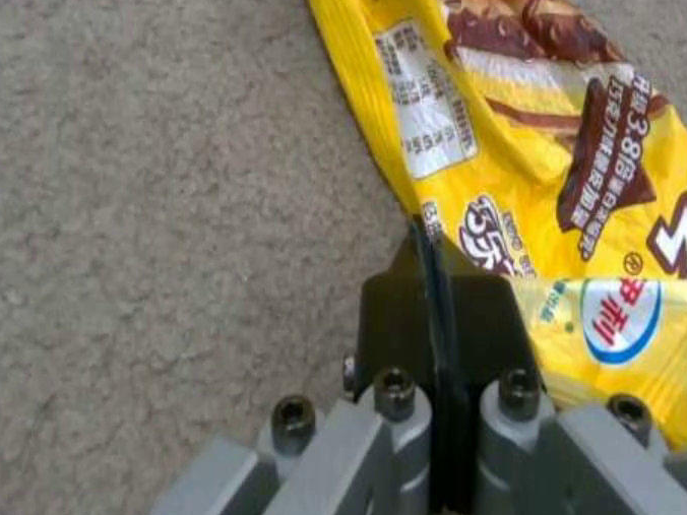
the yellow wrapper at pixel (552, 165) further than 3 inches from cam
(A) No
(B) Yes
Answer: (B)
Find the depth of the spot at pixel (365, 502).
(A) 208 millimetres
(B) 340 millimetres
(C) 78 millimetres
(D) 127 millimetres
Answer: (C)
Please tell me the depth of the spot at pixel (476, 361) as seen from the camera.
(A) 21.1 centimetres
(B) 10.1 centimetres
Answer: (B)
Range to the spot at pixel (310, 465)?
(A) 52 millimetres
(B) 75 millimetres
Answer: (B)
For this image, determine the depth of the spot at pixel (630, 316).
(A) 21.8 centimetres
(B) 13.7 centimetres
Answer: (B)
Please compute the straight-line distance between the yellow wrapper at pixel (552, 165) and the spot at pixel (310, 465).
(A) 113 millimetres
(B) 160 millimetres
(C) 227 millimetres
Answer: (A)
